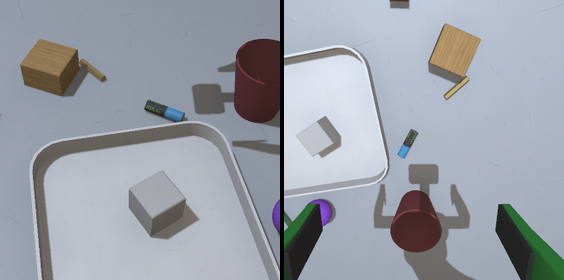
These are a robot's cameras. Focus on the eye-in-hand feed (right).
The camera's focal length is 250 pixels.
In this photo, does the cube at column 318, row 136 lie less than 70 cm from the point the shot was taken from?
yes

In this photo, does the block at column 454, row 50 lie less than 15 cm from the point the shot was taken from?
no

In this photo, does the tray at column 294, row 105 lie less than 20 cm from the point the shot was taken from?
no

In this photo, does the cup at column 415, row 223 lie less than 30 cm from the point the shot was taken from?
no

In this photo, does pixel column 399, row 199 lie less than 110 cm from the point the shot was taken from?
yes

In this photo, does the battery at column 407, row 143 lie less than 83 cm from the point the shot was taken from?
yes

